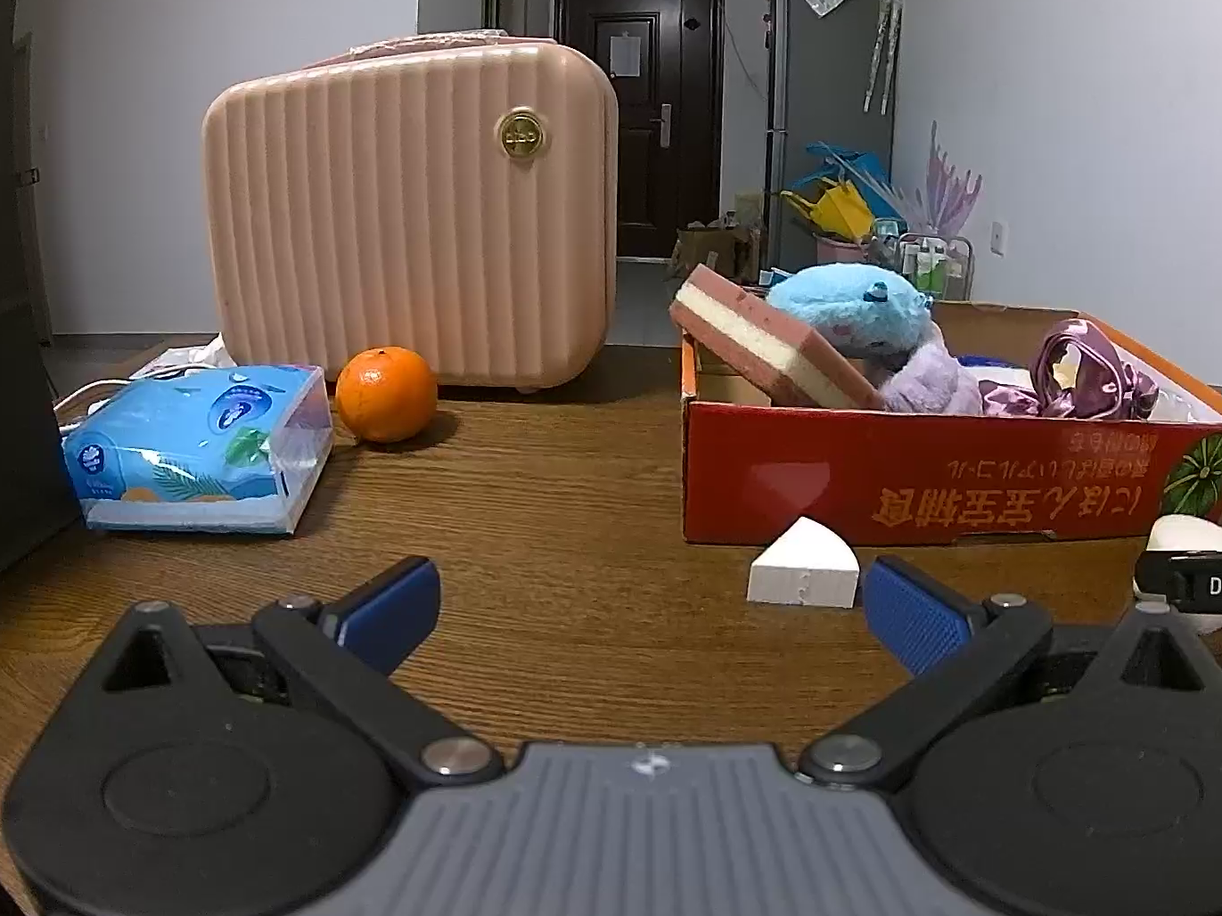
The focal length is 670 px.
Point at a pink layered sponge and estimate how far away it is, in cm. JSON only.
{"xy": [764, 343], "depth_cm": 28.3}
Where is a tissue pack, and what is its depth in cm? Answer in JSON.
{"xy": [209, 447], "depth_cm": 27.0}
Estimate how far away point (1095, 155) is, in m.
1.142
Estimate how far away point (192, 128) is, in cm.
239.4
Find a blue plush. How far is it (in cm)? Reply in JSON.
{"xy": [868, 311], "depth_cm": 31.1}
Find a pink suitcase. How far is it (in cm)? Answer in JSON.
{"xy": [422, 194], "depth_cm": 39.6}
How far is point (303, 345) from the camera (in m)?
0.438
